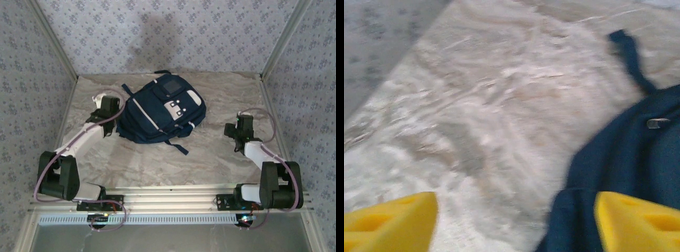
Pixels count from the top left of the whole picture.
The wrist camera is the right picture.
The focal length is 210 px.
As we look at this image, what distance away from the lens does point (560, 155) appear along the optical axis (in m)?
0.24

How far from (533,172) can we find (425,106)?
169 mm

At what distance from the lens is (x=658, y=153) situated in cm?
17.7

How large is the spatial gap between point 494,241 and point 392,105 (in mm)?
222

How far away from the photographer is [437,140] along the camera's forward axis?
0.26m

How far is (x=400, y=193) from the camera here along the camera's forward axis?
0.765 feet

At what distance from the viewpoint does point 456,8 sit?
1.190ft

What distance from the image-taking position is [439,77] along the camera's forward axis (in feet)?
0.98

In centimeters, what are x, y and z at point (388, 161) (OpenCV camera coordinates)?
(-15.5, 4.3, 25.0)

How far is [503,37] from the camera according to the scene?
12.91 inches

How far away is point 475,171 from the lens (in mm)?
240

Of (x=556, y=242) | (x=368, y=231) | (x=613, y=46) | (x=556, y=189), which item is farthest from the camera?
(x=613, y=46)

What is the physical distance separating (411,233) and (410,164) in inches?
7.71

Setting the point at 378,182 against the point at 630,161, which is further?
the point at 378,182

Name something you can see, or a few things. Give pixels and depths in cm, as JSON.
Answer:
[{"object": "dark strap", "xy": [630, 58], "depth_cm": 29.4}]

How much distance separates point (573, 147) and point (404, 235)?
0.683 ft

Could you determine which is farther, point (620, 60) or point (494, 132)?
point (620, 60)

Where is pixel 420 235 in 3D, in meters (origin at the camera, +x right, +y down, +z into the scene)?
(-0.037, 0.043, 0.079)
